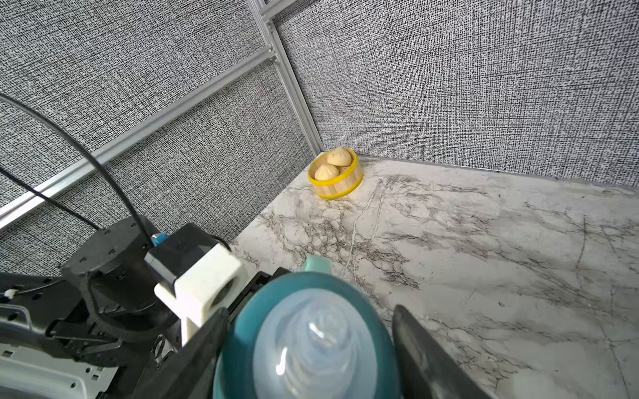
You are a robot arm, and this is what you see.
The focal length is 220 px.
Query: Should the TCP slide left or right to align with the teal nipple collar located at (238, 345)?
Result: left
